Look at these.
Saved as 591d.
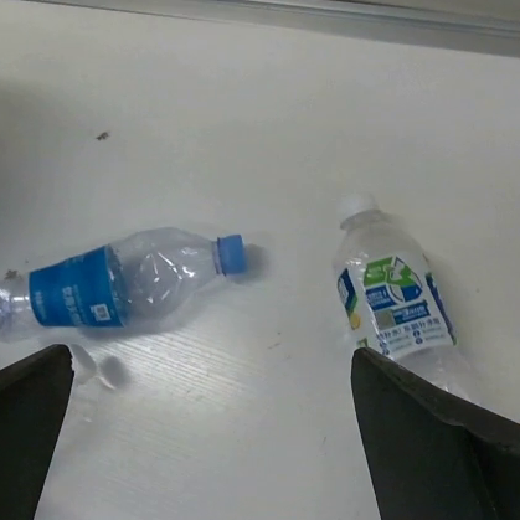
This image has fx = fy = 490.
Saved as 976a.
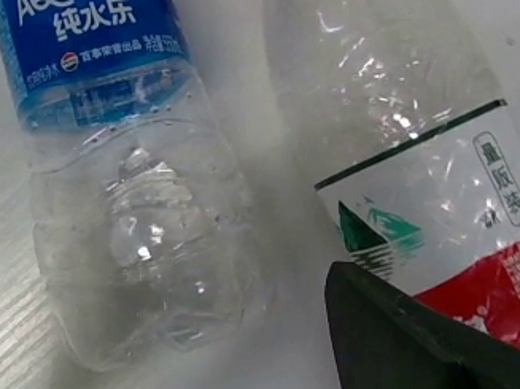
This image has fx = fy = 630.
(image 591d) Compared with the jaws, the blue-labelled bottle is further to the left in the image.
